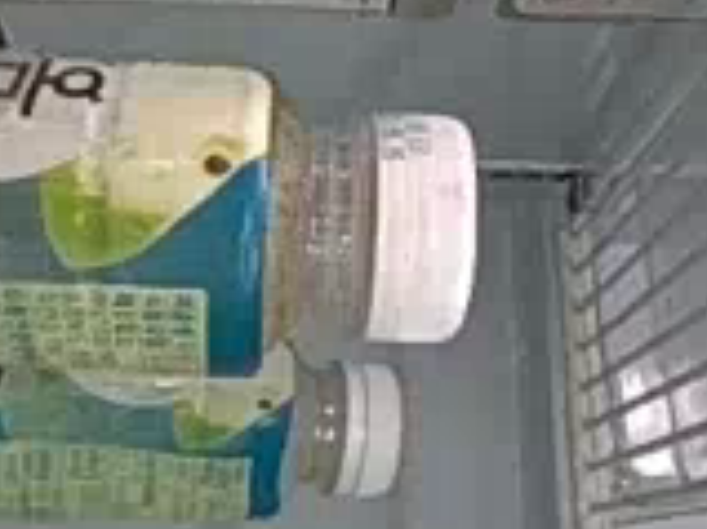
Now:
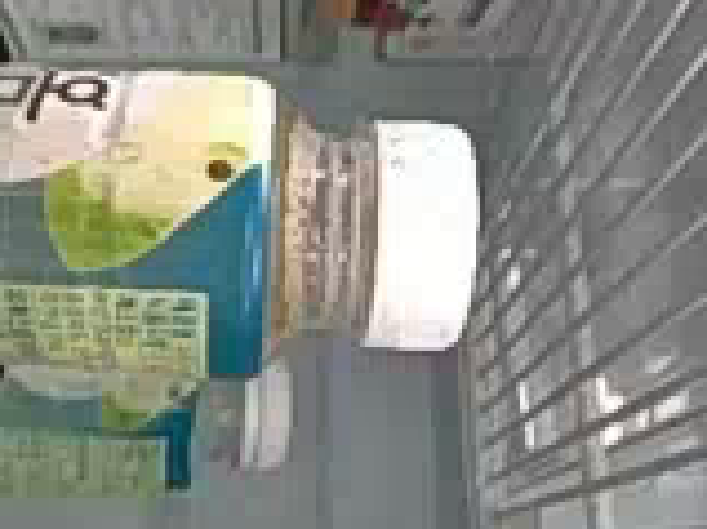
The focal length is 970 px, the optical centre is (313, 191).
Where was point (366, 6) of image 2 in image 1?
out of view
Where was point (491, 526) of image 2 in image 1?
out of view
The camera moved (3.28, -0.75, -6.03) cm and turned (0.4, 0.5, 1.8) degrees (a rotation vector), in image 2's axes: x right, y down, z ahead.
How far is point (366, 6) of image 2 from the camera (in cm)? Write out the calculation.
In image 1: out of view, so can't triangulate
Depth by eye ≈ 33.7 cm
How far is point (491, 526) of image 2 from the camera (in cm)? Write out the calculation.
In image 1: out of view, so can't triangulate
Depth by eye ≈ 44.7 cm
